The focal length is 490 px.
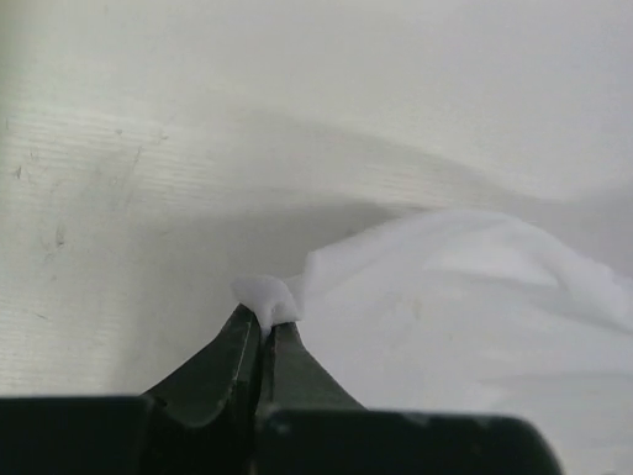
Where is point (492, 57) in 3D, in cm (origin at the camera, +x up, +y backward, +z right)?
(13.2, -36.9, 12.9)

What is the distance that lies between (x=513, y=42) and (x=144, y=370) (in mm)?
352

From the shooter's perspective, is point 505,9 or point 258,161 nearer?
point 258,161

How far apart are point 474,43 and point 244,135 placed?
0.184m

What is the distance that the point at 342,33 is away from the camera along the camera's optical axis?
1.049ft

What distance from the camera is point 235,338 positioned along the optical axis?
10.8 cm

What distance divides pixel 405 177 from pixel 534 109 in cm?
12.5

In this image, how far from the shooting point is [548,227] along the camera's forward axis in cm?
41.0

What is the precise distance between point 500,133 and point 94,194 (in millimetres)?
293

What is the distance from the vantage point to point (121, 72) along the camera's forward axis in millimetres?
271

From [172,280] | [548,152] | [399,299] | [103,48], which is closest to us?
[103,48]

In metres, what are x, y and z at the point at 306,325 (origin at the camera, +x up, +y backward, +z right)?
(-0.061, -0.335, -0.007)

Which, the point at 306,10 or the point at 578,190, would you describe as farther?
the point at 578,190

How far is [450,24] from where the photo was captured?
351 mm

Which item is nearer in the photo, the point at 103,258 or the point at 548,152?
the point at 103,258

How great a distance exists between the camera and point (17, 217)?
0.853 feet

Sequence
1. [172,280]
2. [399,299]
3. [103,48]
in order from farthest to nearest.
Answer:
[399,299] > [172,280] > [103,48]

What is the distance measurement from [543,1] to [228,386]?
1.333 ft

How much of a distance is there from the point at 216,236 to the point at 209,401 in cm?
23.9

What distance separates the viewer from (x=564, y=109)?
1.319 ft

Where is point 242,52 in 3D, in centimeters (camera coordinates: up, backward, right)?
(11.2, -29.6, -4.5)

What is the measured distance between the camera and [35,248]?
26.5 centimetres

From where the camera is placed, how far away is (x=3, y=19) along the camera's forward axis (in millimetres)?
244
